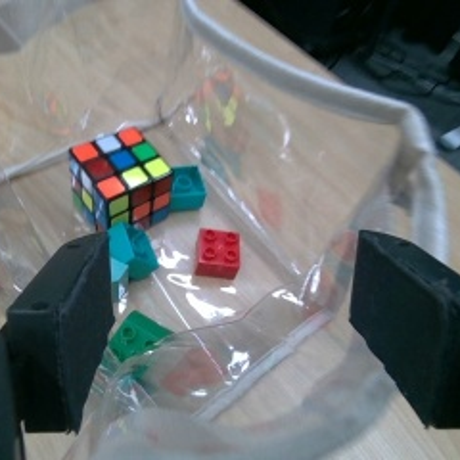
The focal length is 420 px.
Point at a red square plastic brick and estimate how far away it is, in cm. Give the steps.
Location: (219, 244)
Edge pixels: (215, 277), (221, 231)
Apparent span = √((221 − 215)² + (277 − 231)²) = 46 px
True span ≈ 3.6 cm
Distance from the camera = focal length × true span / apparent span = 420 × 3.6 / 46 = 32.9 cm
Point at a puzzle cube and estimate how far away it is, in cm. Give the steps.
Location: (119, 169)
Edge pixels: (72, 181), (172, 176)
Apparent span = √((172 − 72)² + (181 − 176)²) = 100 px
True span ≈ 7.4 cm
Distance from the camera = focal length × true span / apparent span = 420 × 7.4 / 100 = 31.1 cm
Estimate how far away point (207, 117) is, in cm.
42.2
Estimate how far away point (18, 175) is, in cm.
34.5
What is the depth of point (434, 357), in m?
0.071
